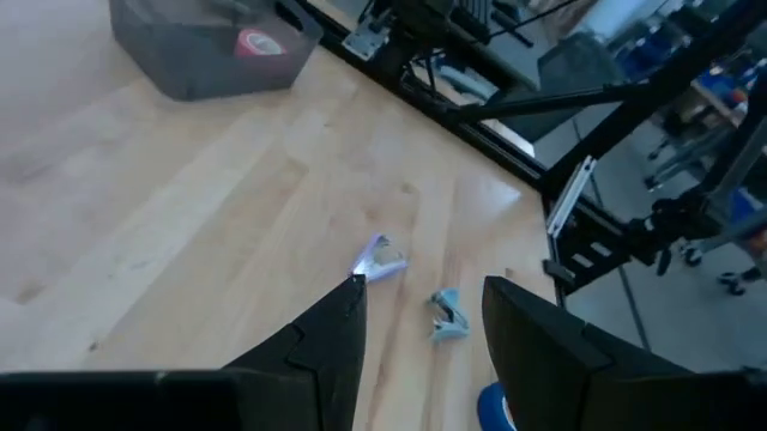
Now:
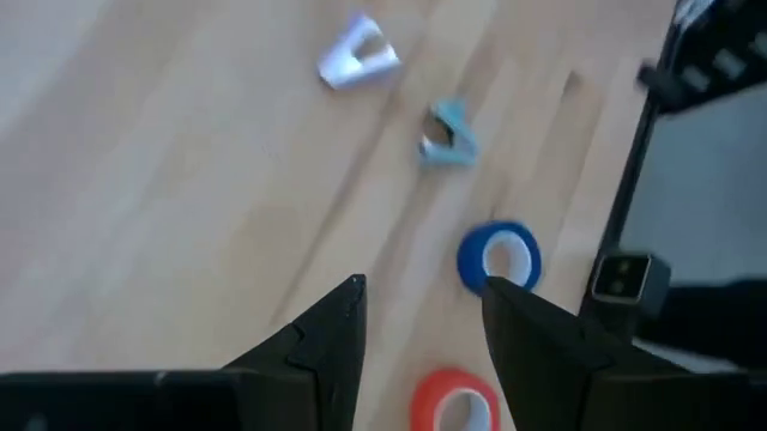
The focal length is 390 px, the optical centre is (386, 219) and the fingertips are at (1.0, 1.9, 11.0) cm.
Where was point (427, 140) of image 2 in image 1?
[434, 319]
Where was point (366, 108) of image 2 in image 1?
[385, 299]
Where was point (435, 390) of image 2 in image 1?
out of view
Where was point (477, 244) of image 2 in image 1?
[493, 400]
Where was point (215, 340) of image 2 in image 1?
out of view
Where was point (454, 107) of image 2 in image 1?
[449, 291]
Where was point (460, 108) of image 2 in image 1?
[453, 293]
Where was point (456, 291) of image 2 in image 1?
out of view
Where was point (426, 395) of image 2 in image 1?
out of view
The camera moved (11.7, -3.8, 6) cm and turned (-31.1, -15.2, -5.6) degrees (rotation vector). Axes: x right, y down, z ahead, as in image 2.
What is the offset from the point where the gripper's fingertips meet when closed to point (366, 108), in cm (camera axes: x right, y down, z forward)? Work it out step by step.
Same point in image 1: (385, 299)
Lens distortion: small
Without the rotation = (385, 299) rotated by (31.1, 15.2, 5.6) degrees = (498, 84)
Parallax in x = 498 - 366 = 132 px
Pixels from centre = 498 - 386 = 112 px
Depth = (focal length * move right - pixels from centre * move ahead) / parallax = (390 * 11.7 - 112 * 6) / 132 = (4563 - 672) / 132 = 3891 / 132 = 29.5 cm
Right of the camera = (x - centre x) * depth / focal length = (366 - 386) * 29.5 / 390 = -1.5 cm
Down from the camera = (y - centre y) * depth / focal length = (108 - 219) * 29.5 / 390 = -8.4 cm
Offset = (right, down, depth) - fingertips = (-1.5, -8.4, 29.5) - (1.0, 1.9, 11.0) = (-2.5, -10.3, 18.5) cm
Between the fingers? no
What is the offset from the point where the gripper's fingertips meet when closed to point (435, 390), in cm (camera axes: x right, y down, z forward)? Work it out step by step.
Same point in image 1: out of view, so can't triangulate
Estimated depth ~ 26.3 cm
Right of the camera ~ 3.3 cm
Down from the camera ~ 11.7 cm
Offset = (right, down, depth) - fingertips = (3.3, 11.7, 26.3) - (1.0, 1.9, 11.0) = (2.3, 9.8, 15.3) cm
Between the fingers? no
